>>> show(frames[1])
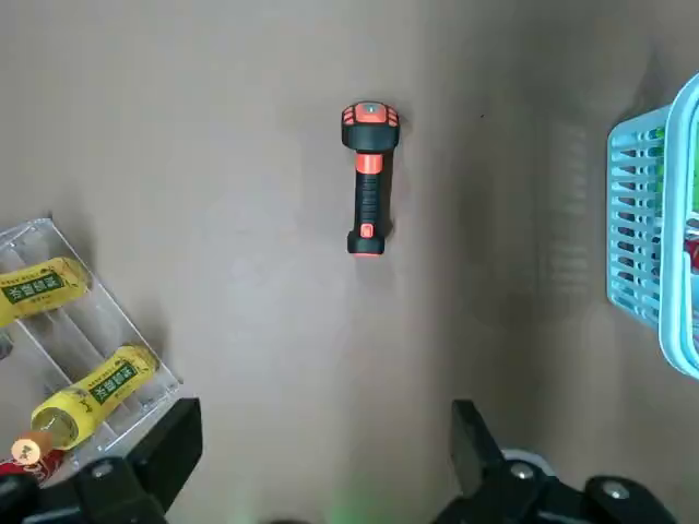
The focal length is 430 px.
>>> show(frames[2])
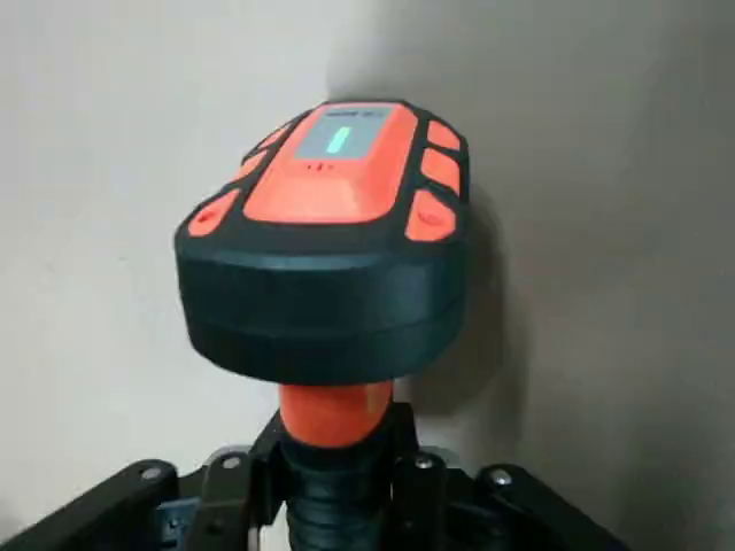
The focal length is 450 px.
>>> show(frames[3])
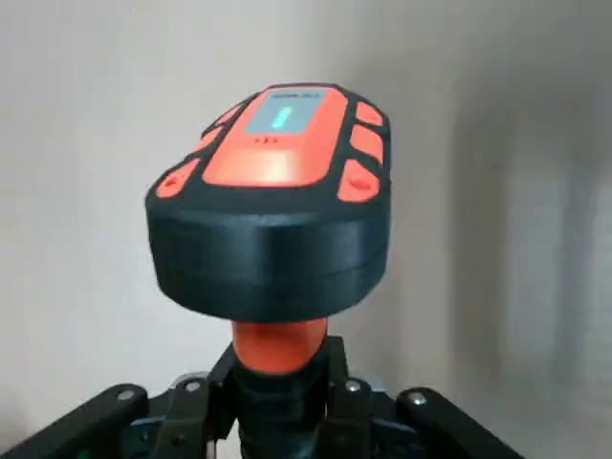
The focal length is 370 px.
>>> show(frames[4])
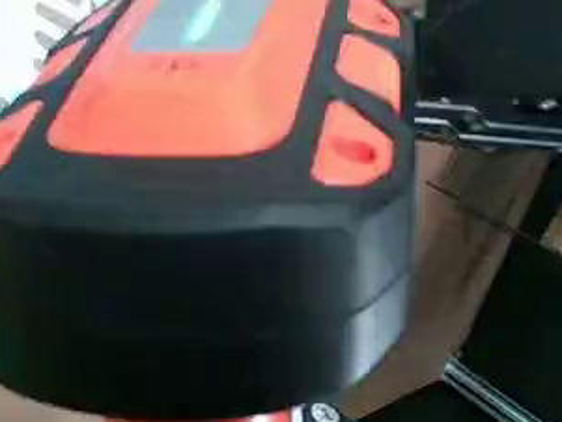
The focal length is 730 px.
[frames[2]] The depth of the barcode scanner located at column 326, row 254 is 0.087 metres.
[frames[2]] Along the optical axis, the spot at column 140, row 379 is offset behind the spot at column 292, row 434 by 0.151 metres.
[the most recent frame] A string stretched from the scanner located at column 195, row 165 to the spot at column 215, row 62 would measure 0.025 metres.
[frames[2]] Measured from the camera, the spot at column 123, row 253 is 0.242 metres away.
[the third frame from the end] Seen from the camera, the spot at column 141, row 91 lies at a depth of 0.207 metres.
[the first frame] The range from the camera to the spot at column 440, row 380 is 0.636 metres.
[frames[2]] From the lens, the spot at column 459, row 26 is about 0.175 metres away.
